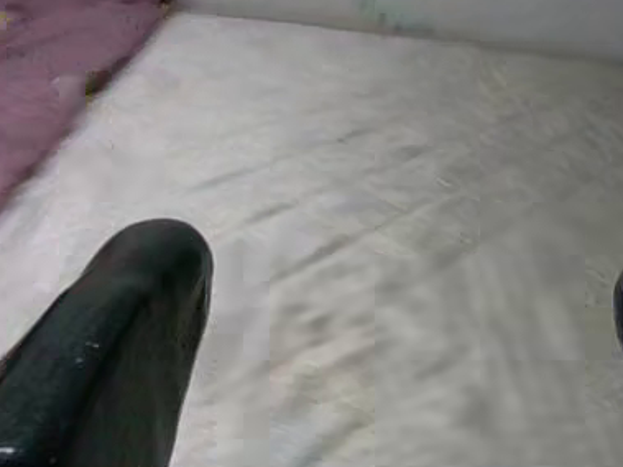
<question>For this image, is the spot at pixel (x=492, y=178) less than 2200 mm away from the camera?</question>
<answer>Yes.</answer>
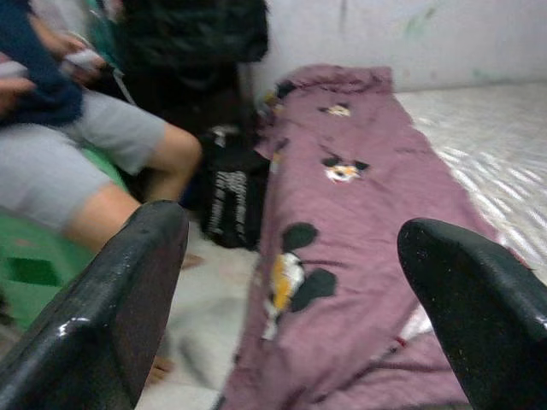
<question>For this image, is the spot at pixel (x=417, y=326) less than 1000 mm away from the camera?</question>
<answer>Yes.</answer>
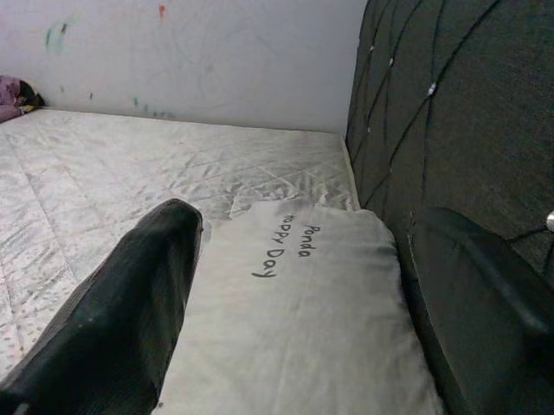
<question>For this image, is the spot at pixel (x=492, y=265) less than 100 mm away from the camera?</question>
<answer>Yes.</answer>
